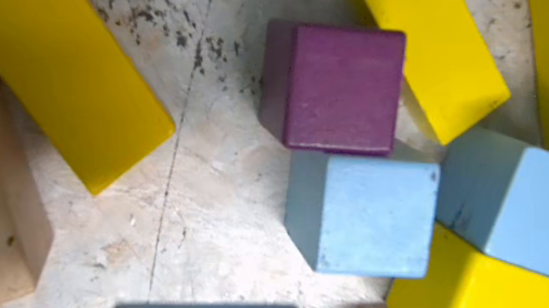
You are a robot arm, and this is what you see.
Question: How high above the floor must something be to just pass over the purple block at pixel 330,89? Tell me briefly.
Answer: The top of the purple block at pixel 330,89 is 3.0cm above the floor.

